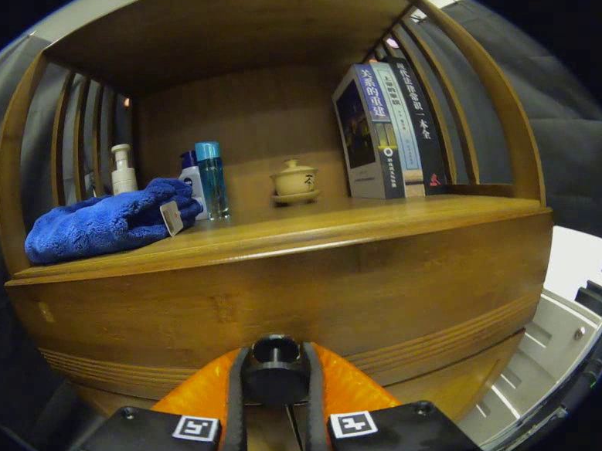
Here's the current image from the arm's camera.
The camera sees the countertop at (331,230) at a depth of 15 cm.
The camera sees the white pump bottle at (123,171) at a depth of 35 cm.
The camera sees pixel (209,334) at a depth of 14 cm.
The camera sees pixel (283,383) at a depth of 10 cm.
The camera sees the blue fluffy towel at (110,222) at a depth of 15 cm.
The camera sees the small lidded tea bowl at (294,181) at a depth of 40 cm.
